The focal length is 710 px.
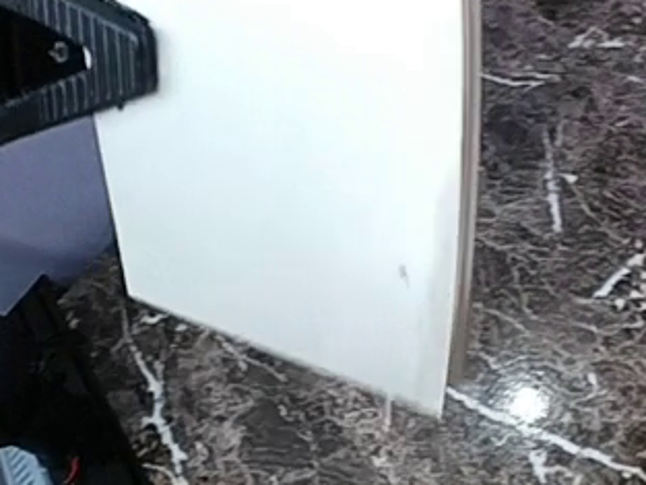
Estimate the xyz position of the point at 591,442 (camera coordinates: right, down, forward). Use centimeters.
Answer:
(15.0, 10.6, 36.1)

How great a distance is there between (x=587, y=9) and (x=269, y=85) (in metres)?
0.48

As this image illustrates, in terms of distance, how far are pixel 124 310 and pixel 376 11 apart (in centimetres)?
55.2

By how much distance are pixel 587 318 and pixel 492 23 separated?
0.927ft

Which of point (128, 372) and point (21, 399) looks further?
point (128, 372)

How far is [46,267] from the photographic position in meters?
0.71

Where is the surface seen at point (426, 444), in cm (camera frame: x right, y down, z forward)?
(6.4, 11.9, 41.1)

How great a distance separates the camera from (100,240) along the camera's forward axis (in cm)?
71.9

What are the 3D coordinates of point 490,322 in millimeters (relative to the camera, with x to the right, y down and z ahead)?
(105, 49, 433)

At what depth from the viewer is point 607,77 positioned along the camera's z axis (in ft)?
1.58

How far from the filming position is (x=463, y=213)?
114 millimetres

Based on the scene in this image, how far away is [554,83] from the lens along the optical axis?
0.50 metres

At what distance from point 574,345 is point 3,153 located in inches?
20.86

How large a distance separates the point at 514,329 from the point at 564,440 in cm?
7.9

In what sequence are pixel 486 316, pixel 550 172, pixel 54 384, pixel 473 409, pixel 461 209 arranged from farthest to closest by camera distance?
pixel 54 384 → pixel 550 172 → pixel 486 316 → pixel 473 409 → pixel 461 209

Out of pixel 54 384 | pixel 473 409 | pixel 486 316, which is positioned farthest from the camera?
pixel 54 384

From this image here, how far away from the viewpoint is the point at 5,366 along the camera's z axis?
0.47m

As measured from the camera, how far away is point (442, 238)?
11.8cm

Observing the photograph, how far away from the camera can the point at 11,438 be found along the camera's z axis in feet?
1.58

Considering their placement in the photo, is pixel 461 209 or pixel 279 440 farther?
pixel 279 440

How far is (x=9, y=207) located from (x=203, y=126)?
1.959 ft

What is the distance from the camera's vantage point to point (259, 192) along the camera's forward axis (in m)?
0.14
